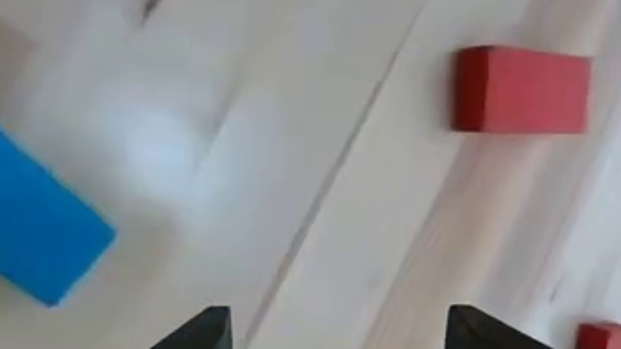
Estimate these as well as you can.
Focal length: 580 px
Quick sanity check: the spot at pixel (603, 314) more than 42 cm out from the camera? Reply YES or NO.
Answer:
NO.
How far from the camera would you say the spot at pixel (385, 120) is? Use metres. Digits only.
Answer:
0.203
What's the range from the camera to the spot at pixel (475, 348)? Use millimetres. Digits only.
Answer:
90
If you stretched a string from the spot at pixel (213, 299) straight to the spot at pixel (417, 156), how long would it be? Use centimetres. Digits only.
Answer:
9.0
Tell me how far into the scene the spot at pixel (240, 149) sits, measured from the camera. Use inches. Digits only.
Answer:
6.8
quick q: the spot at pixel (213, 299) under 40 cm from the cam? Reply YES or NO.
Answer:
YES.
